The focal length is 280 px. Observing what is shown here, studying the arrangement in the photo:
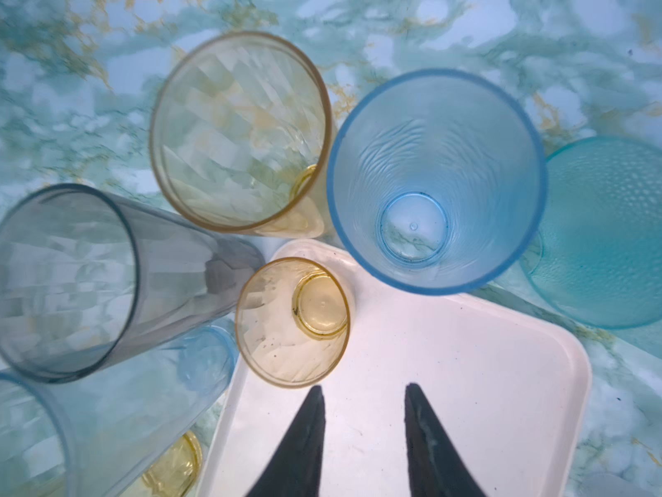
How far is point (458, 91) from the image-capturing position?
0.107 metres

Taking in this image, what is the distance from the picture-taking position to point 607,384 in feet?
0.643

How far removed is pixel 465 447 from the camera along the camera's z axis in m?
0.217

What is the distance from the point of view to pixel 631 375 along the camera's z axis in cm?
19.2

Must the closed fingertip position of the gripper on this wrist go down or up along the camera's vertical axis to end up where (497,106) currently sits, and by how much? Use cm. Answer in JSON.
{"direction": "up", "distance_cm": 10.0}

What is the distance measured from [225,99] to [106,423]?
160 mm

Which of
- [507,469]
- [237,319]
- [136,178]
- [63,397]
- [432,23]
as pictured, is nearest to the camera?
[63,397]

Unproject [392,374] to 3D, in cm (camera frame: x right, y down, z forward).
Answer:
(5.4, 10.0, 23.4)

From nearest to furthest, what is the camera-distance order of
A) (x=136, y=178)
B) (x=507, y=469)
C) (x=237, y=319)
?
(x=237, y=319), (x=507, y=469), (x=136, y=178)

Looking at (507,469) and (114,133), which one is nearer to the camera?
(507,469)

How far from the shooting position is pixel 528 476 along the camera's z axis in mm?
205

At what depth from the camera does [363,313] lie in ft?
0.797

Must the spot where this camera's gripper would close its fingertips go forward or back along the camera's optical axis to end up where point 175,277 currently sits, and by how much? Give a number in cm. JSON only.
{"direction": "forward", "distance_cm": 5.6}

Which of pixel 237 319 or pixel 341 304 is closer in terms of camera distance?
pixel 237 319

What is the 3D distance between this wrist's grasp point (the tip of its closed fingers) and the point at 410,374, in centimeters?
15.6

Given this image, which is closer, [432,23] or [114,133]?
[432,23]

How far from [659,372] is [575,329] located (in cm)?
6.5

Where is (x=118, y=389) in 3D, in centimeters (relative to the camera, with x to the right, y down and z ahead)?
(-11.0, 6.9, 16.3)

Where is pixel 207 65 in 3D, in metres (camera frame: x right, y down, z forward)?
(-0.056, -0.080, 0.135)

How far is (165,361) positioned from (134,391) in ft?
0.095

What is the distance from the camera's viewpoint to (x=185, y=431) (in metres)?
0.211

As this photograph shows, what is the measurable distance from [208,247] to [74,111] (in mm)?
285

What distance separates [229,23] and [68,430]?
33.1 centimetres

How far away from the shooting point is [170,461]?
279 mm

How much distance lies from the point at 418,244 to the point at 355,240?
14.1 cm

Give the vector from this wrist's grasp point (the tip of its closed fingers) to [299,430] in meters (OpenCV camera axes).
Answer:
(-0.018, -0.005, -0.023)

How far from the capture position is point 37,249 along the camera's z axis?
0.163 meters
